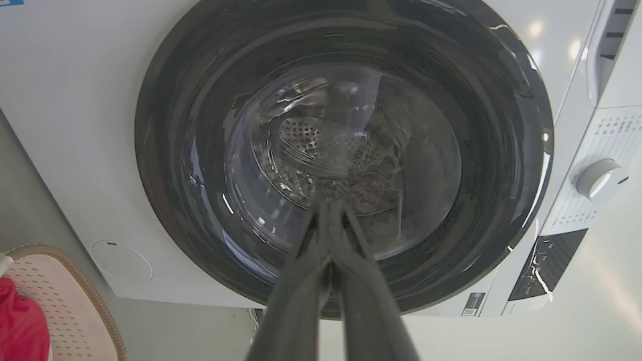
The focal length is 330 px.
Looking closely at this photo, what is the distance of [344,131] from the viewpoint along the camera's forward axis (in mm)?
409

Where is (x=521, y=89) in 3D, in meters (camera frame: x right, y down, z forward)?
(0.194, -0.088, 0.301)

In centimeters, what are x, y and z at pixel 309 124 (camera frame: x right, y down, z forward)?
(-1.5, -7.0, 40.6)

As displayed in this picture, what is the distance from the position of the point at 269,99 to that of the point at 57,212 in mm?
422

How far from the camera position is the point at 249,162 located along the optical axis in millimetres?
425

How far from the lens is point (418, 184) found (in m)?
0.428

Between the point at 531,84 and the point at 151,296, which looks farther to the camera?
the point at 151,296

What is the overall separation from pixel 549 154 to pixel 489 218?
10.0 centimetres

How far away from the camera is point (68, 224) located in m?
0.546

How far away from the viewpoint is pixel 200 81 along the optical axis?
1.085 ft

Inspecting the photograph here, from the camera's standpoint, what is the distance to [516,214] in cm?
36.9

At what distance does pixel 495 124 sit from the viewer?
12.98 inches

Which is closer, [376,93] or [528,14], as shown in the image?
[528,14]

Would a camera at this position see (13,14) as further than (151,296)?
No

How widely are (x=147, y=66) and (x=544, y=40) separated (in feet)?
1.332

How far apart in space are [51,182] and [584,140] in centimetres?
70.5

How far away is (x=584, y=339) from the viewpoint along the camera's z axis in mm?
1191

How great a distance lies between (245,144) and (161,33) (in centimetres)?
14.9

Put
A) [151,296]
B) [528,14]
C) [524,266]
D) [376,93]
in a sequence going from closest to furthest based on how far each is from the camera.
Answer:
[528,14] → [376,93] → [524,266] → [151,296]

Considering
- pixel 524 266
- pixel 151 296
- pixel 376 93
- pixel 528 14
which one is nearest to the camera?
pixel 528 14

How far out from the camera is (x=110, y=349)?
18.45 inches

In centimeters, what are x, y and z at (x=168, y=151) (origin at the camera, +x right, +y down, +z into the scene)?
(-17.6, -3.3, 37.8)

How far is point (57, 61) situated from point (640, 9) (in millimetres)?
595
